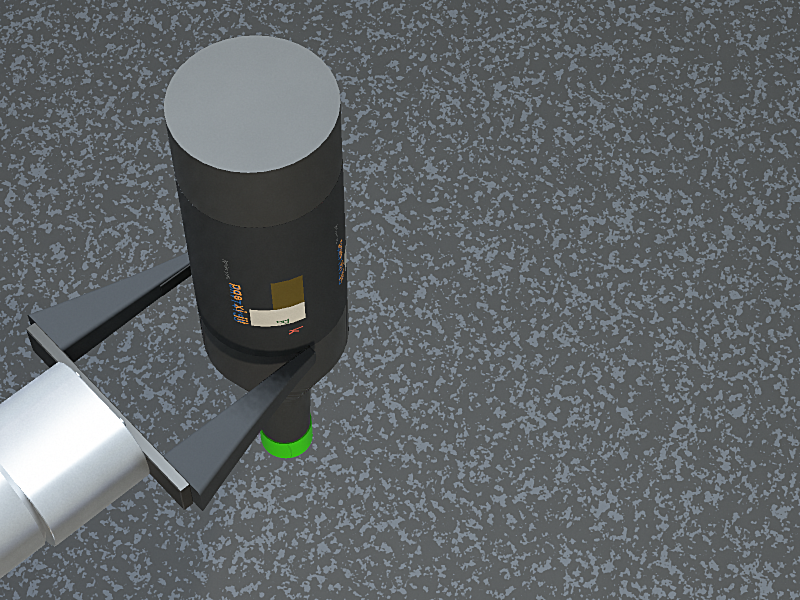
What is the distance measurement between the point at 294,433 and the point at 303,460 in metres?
0.879

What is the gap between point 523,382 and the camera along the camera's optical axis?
1877 mm

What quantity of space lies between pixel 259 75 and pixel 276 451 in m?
0.296

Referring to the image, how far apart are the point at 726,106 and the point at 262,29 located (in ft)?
1.781

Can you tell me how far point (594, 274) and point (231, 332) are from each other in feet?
3.654

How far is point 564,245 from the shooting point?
193.3 centimetres

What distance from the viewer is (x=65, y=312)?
2.829ft

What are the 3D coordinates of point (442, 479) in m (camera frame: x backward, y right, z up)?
(-1.840, 0.045, -0.189)

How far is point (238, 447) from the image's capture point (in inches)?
32.53

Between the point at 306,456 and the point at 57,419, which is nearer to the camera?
the point at 57,419

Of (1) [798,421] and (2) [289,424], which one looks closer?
(2) [289,424]

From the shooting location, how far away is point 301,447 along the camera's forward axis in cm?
99.4

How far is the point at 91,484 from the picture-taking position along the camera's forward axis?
805 millimetres

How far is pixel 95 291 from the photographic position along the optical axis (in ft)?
2.855

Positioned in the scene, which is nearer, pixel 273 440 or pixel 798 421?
pixel 273 440

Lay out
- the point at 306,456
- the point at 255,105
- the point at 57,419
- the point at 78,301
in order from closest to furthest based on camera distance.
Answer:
1. the point at 255,105
2. the point at 57,419
3. the point at 78,301
4. the point at 306,456

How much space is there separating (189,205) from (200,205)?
0.012 metres

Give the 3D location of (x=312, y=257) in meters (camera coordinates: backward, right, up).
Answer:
(-0.801, -0.040, 0.019)

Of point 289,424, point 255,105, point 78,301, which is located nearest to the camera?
point 255,105

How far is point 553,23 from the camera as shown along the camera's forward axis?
203.4 cm

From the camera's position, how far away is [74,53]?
6.662 ft

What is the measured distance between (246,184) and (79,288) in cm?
122.0

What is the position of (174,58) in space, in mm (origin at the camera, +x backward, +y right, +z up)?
(-2026, -261, 280)
